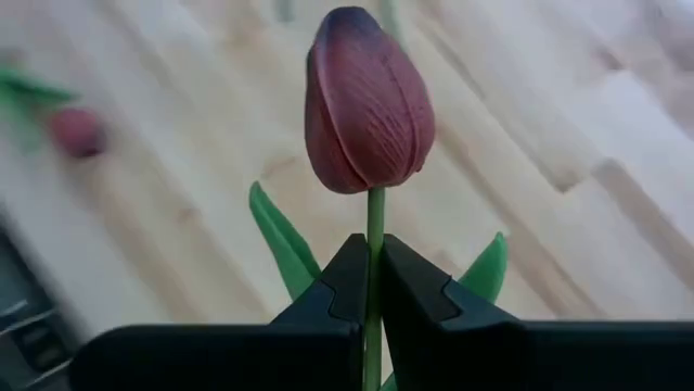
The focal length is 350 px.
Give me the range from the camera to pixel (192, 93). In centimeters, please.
28.0 centimeters.
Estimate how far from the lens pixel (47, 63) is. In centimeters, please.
29.5 centimeters.
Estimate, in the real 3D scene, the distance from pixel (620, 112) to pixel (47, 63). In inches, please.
17.7 inches.
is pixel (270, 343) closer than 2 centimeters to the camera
No.
